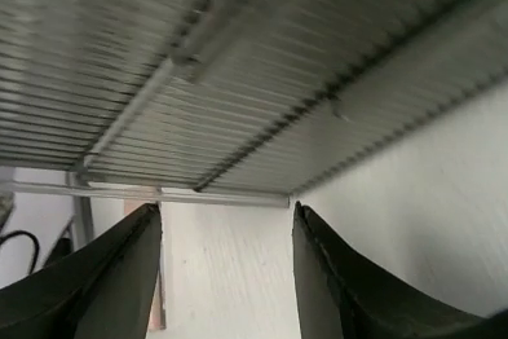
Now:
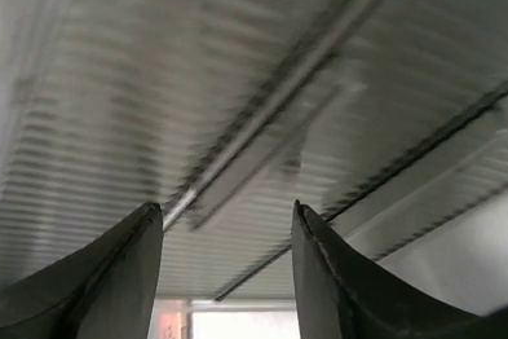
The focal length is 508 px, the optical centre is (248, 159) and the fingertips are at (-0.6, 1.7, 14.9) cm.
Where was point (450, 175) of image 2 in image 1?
[482, 35]
